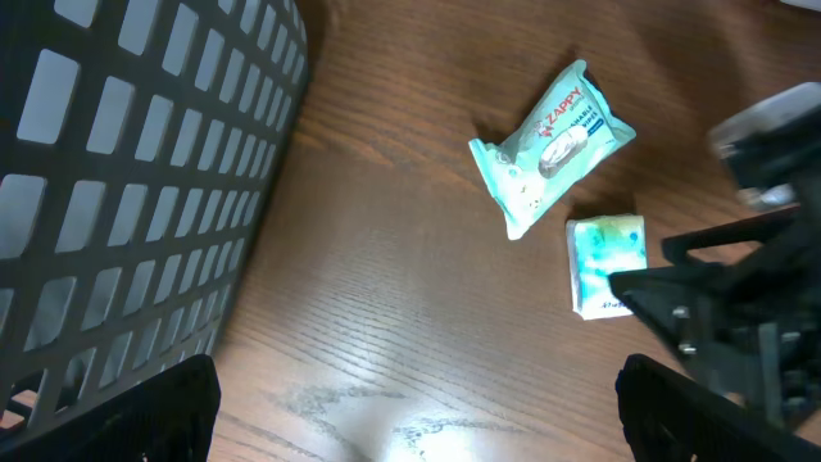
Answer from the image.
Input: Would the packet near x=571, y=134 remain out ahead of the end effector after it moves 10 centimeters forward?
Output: yes
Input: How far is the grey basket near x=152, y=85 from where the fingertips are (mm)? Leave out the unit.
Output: 147
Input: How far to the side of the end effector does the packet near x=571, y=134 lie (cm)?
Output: right by 11.2
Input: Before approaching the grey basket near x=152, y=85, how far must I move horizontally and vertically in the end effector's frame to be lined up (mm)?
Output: left by 100 and up by 53
